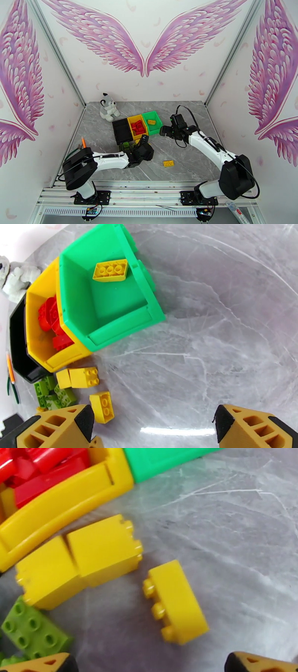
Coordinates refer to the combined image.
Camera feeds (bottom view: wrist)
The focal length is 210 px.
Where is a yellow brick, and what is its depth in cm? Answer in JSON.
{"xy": [176, 607], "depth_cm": 11.8}
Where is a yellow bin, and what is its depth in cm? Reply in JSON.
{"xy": [59, 505], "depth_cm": 12.7}
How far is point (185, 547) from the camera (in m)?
0.165
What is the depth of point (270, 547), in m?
0.172
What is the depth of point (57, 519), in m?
0.129
